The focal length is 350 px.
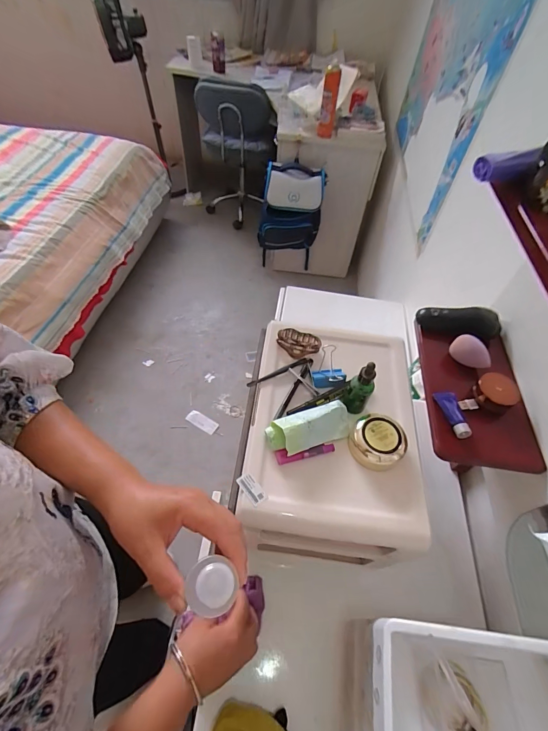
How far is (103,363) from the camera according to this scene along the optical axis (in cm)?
167.9

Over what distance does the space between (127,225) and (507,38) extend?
1.63 m

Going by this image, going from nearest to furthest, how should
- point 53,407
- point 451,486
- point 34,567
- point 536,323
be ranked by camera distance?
1. point 34,567
2. point 53,407
3. point 536,323
4. point 451,486

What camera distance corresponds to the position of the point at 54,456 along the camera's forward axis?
0.33 meters

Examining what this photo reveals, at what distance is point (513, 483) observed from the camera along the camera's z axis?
0.58 meters

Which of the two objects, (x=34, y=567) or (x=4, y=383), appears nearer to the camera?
(x=34, y=567)

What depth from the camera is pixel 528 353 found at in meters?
0.52

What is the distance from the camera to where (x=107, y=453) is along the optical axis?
1.139 feet

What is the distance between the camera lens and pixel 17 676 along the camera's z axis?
208 millimetres

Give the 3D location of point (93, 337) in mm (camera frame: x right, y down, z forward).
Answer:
(-957, -146, 1853)

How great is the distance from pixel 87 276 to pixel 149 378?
1.677 ft

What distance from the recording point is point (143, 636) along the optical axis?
923 mm

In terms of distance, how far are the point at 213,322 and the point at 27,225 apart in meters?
0.89

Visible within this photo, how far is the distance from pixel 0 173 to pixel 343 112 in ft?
5.27

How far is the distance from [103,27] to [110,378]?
1.78m

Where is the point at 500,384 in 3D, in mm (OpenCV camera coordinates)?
(302, 25, 467)

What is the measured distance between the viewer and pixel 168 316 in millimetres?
1885

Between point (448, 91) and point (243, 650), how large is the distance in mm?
1447

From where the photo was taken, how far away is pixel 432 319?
55.3 centimetres

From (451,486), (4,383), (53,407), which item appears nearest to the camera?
(4,383)

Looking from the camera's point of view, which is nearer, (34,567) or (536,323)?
(34,567)

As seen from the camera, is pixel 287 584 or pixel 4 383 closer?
pixel 4 383

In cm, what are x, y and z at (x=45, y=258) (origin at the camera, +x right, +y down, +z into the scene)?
(-90.7, -42.3, 138.9)
